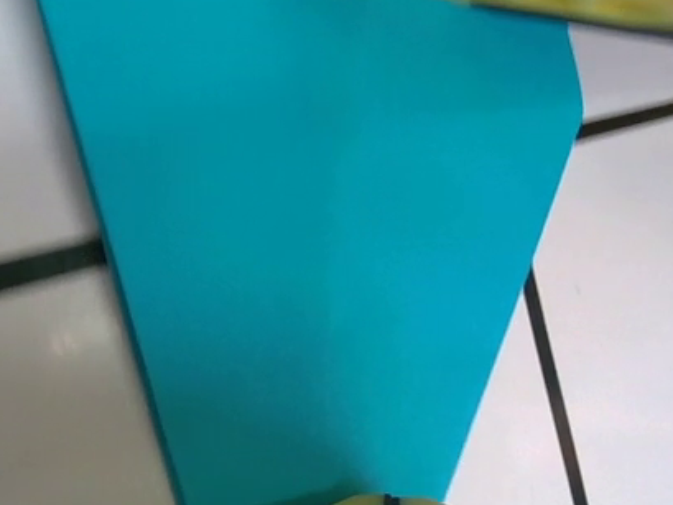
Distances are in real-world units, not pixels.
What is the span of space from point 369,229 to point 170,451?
0.139 ft

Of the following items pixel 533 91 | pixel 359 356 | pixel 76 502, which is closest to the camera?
pixel 76 502

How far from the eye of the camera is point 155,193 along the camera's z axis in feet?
0.272

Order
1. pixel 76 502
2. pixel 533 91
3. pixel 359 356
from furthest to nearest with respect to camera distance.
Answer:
pixel 533 91
pixel 359 356
pixel 76 502

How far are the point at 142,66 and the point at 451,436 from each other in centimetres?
7.1

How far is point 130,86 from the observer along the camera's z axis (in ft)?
0.270

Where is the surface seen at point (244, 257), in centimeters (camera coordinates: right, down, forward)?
(-1.2, 0.1, 8.8)

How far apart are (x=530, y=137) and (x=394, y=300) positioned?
1.72 inches

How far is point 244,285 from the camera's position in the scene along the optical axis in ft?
0.288

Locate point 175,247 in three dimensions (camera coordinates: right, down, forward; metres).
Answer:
(-0.020, 0.000, 0.083)

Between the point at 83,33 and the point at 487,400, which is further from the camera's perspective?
the point at 487,400

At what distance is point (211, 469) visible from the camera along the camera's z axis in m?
0.083

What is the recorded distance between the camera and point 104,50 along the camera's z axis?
0.266 feet

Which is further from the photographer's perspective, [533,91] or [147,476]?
[533,91]

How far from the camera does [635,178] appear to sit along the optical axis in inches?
5.42

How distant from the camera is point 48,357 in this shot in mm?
75

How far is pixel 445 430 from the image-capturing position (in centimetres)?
10.3

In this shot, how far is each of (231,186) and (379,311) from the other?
0.029m

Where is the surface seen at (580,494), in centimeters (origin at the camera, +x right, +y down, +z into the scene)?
(4.7, 4.7, 12.0)

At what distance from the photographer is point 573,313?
0.123 metres

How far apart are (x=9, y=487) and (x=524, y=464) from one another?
8.2cm

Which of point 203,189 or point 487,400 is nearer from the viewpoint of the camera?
point 203,189
